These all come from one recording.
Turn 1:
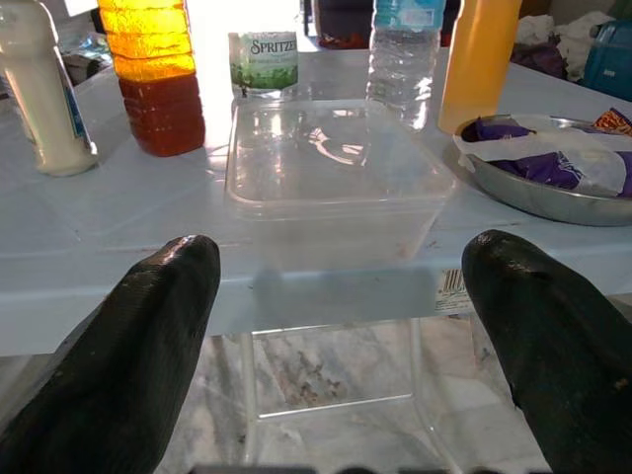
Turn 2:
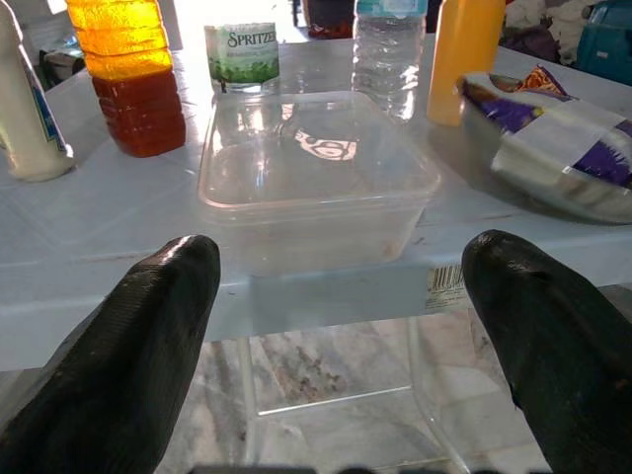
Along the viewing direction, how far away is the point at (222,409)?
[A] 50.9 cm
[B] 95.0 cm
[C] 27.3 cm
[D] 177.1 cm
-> B
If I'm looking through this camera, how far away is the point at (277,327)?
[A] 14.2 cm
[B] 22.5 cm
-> B
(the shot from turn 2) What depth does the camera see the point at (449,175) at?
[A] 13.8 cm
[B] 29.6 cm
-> B
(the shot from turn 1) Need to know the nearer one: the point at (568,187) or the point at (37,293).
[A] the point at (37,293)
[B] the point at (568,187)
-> A
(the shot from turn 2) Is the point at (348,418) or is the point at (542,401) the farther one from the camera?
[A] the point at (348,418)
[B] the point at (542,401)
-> A
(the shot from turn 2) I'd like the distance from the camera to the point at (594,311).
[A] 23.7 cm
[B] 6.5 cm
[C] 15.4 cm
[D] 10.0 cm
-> B
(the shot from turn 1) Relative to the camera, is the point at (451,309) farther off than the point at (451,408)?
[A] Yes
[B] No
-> B
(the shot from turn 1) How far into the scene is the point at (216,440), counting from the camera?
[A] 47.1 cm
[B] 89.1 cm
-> B
